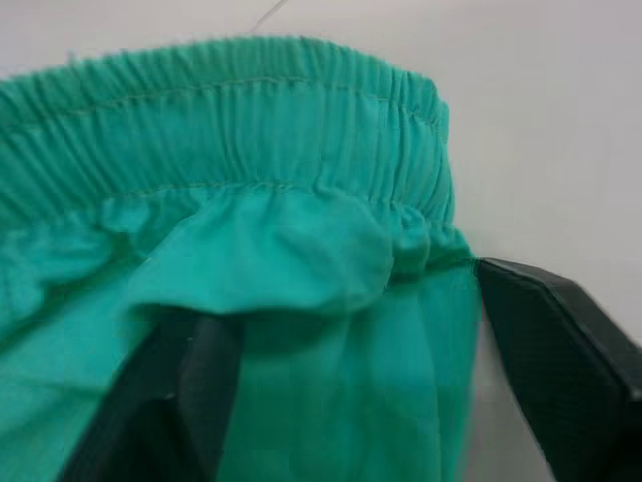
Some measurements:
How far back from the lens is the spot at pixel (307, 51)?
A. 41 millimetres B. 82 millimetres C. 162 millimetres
B
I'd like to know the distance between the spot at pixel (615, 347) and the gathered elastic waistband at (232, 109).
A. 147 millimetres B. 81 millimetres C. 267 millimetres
B
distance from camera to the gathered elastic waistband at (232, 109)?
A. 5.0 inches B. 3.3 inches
B
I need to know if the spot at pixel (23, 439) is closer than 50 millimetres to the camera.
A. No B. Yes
A
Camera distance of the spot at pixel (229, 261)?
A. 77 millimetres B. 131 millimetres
A
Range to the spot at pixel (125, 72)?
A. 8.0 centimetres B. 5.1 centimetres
A
